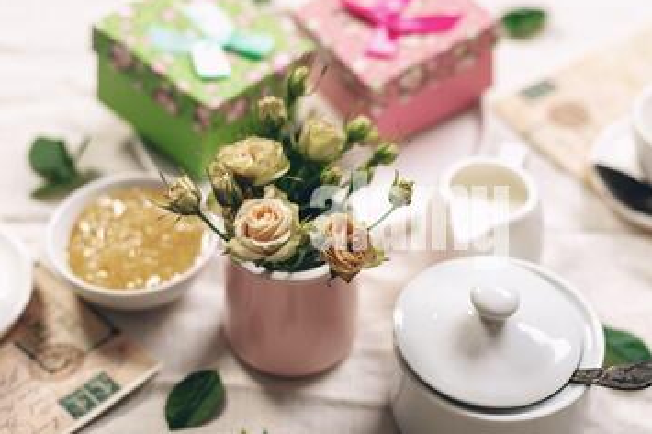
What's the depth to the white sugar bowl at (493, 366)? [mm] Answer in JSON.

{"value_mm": 910}

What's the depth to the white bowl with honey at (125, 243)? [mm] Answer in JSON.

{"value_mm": 1013}

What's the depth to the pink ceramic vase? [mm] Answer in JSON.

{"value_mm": 960}

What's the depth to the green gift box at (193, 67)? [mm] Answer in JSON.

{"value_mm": 1056}

